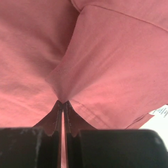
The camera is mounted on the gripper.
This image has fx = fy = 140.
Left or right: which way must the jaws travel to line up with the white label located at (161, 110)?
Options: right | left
right

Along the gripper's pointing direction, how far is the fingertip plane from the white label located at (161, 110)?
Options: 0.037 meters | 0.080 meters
0.037 meters

